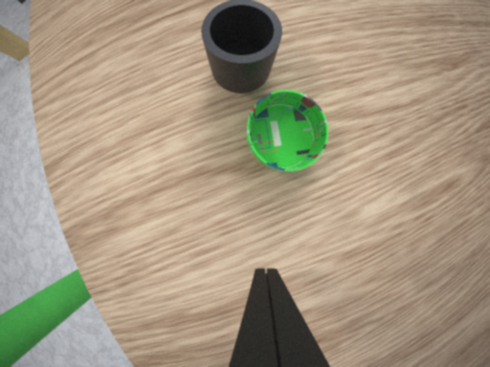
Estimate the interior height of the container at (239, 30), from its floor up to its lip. 5 cm
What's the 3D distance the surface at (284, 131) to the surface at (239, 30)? 8 cm
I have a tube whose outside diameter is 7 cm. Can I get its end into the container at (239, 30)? No
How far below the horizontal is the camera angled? 88 deg
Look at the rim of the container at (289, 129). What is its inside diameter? 5 cm
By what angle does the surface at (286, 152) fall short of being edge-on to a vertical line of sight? 90 deg
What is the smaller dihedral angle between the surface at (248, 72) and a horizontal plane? 90 deg
